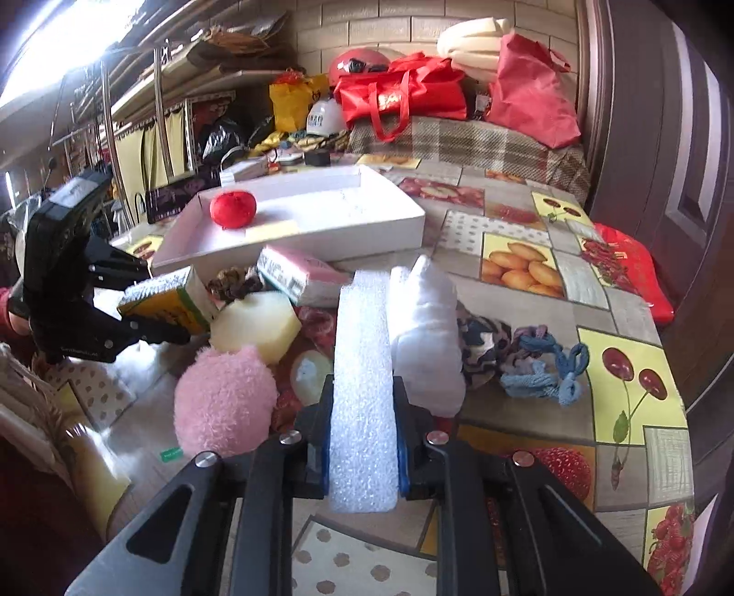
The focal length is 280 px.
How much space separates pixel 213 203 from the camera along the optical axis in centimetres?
33.5

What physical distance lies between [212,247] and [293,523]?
32.9 centimetres

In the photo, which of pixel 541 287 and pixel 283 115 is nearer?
pixel 541 287

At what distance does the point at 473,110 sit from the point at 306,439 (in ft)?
3.341

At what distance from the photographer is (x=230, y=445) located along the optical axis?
11.4 cm

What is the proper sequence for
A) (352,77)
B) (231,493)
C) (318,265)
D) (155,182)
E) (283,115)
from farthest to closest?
(155,182) → (283,115) → (352,77) → (318,265) → (231,493)

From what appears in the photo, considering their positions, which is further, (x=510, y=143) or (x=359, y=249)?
(x=510, y=143)

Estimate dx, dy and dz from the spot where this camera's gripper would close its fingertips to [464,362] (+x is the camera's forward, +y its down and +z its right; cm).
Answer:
(3.0, -0.6, 5.9)

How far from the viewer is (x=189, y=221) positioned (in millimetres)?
355

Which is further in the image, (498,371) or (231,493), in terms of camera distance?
(498,371)

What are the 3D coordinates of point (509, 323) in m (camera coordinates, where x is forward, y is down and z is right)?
(0.218, 0.011, 0.124)

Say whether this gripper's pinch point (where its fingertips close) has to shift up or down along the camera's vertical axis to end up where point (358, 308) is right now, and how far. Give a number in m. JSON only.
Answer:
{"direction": "up", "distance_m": 0.037}

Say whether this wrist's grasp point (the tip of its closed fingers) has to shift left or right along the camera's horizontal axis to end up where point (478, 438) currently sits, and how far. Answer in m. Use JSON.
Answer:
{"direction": "right", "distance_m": 0.066}

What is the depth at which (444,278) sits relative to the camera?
156 millimetres

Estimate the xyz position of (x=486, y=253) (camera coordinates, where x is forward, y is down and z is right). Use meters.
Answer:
(0.306, -0.068, 0.143)

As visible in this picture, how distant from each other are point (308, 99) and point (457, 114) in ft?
1.933

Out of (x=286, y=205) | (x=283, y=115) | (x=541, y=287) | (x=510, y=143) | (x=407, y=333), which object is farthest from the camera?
(x=283, y=115)

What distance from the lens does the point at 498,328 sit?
0.565ft

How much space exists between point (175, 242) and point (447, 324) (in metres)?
0.338

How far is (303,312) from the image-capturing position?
9.15 inches

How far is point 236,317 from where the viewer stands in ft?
0.634

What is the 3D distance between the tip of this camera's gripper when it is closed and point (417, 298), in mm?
54

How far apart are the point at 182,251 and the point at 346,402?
34.0 cm

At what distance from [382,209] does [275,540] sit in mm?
400

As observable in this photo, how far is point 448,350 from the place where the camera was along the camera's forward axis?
0.140m

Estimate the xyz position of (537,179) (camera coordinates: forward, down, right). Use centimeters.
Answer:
(58.7, -34.8, 46.0)

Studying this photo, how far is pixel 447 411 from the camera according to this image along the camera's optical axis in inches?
5.71
